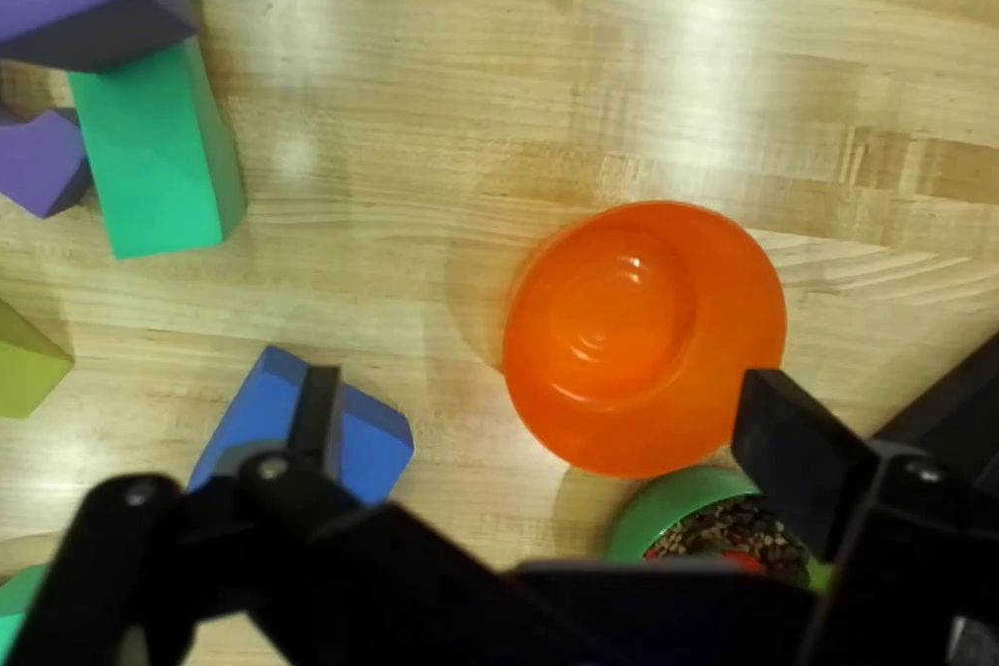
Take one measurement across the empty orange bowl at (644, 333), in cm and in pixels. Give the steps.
Real size ≈ 11.8 cm
Edges: (596, 214), (694, 463)
Size in pixels = √((694 - 596)² + (463 - 214)²) = 268 px
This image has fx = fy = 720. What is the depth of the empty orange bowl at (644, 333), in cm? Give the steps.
Distance = focal length × real size / size in pixels = 720 × 11.8 / 268 = 31.7 cm
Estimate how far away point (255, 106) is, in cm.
30.5
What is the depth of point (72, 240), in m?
0.312
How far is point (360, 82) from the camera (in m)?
0.307
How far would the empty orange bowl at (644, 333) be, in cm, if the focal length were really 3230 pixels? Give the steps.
Distance = focal length × real size / size in pixels = 3230 × 11.8 / 268 = 142.2 cm
